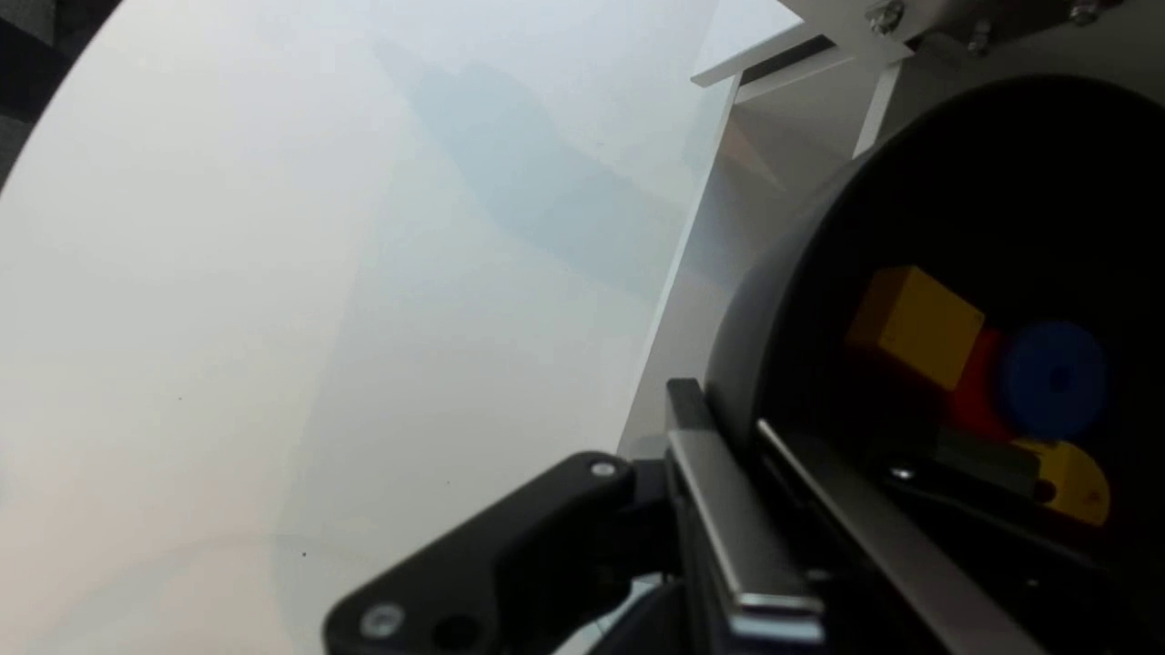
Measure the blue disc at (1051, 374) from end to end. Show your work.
Physical size: about 3.4 cm
Edges: (1051, 322), (1051, 438)
Apparent size = 438 - 322 = 116 px
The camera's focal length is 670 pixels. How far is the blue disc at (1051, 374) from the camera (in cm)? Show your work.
Distance from the camera = focal length * physical size / apparent size = 670 * 3.4 / 116 = 19.6 cm
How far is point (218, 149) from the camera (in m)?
0.322
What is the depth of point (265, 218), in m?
0.332
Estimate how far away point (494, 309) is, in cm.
37.3
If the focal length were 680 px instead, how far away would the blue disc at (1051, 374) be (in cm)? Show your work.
Distance from the camera = focal length * physical size / apparent size = 680 * 3.4 / 116 = 19.9 cm
